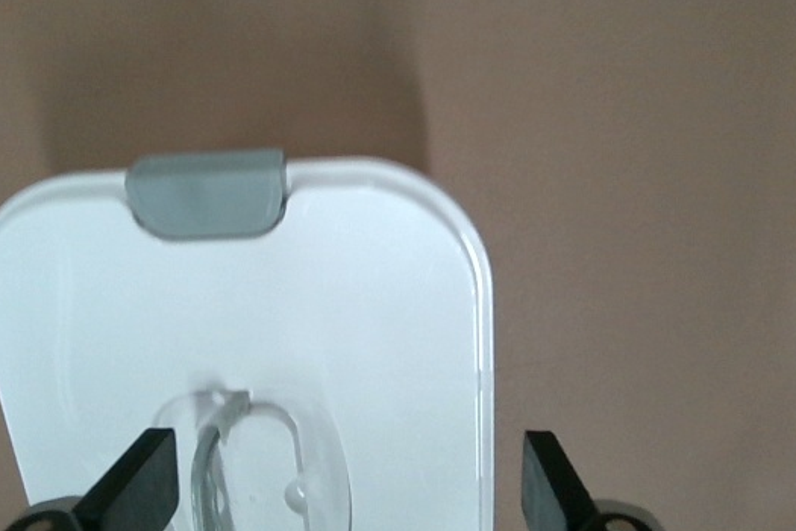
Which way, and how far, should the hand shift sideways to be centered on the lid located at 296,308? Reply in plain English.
I need to move sideways to line up with the lid located at 296,308, and the move is 3.0cm left.
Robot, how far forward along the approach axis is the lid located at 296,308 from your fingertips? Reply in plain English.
Ignoring sideways offset, the lid located at 296,308 is ahead of the fingertips along the gripper's axis by 9.7cm.
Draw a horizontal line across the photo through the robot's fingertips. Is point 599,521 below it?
Yes.
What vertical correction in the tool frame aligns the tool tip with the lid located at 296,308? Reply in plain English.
The up/down move of the end effector in its own frame that lines it up with the lid located at 296,308 is 2.4cm up.
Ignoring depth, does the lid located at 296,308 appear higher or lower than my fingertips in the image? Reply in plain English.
The lid located at 296,308 is higher in the image.
